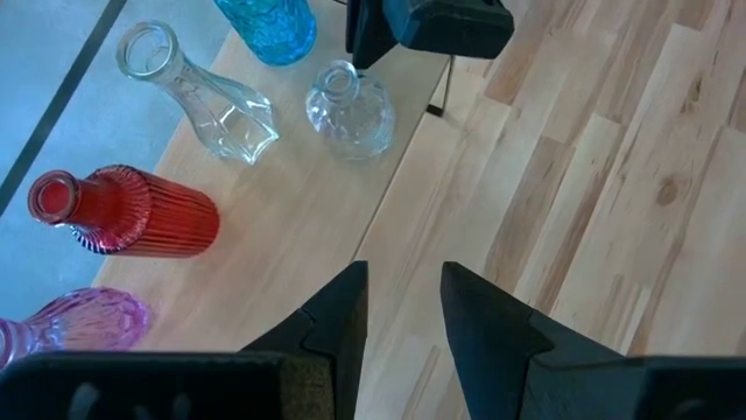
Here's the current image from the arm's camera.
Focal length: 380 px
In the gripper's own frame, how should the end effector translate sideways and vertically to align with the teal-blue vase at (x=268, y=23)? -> left 92 mm, up 93 mm
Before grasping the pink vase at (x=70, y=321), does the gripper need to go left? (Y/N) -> Y
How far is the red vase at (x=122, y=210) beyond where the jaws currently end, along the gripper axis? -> approx. 119 mm
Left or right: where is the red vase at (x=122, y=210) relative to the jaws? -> left
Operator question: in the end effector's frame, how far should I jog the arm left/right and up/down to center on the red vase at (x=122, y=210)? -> left 165 mm, down 21 mm
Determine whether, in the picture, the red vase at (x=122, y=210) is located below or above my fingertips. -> above
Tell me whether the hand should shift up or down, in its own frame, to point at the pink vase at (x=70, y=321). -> down
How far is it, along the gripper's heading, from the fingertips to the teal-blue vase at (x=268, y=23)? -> approx. 220 mm
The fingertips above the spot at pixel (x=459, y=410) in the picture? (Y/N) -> Y
